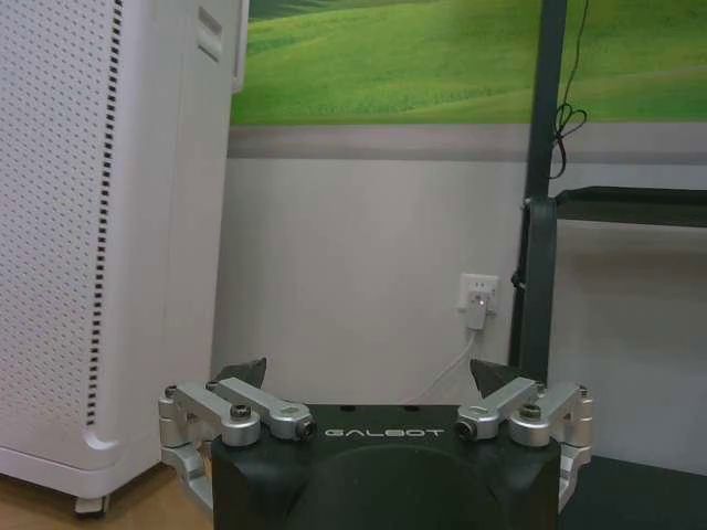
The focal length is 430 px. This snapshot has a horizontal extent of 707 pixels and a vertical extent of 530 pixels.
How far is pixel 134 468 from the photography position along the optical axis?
2.350 feet

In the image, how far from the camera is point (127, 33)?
634 mm

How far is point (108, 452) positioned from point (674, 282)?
1.09m

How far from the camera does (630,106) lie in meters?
0.89

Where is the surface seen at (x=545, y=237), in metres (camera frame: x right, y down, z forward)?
(0.320, -0.050, 0.701)

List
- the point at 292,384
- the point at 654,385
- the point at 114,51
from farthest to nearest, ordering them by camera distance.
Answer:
1. the point at 292,384
2. the point at 654,385
3. the point at 114,51

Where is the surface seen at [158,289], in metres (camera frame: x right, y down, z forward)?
(-0.324, 0.036, 0.733)

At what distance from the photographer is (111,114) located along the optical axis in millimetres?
634

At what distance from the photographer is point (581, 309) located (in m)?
0.93

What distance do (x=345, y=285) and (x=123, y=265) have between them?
0.55 meters

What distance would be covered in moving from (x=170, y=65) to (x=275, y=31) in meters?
0.52

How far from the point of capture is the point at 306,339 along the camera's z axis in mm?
1117

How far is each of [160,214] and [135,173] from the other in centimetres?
8.5

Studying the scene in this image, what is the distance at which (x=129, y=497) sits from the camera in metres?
0.76

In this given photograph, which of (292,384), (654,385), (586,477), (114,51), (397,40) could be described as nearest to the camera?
(114,51)

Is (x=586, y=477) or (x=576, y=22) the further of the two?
(x=576, y=22)

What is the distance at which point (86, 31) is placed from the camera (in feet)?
2.09

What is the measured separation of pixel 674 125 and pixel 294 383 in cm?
103.2

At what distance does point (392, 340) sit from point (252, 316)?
0.39m

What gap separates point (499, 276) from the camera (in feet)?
3.20

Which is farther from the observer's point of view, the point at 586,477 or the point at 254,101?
the point at 254,101

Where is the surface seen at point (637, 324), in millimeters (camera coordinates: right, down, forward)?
(605, 116, 894)

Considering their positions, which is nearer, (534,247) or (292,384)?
(534,247)
